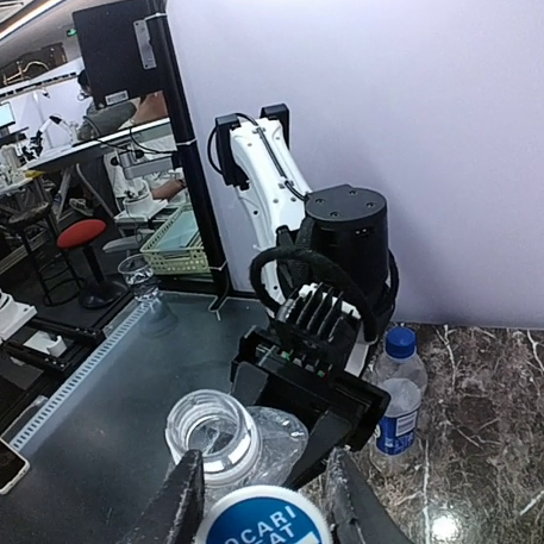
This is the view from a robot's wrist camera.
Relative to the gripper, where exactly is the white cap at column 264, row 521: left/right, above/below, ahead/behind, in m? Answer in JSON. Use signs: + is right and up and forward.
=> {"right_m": 0.000, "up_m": 0.000, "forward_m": -0.016}
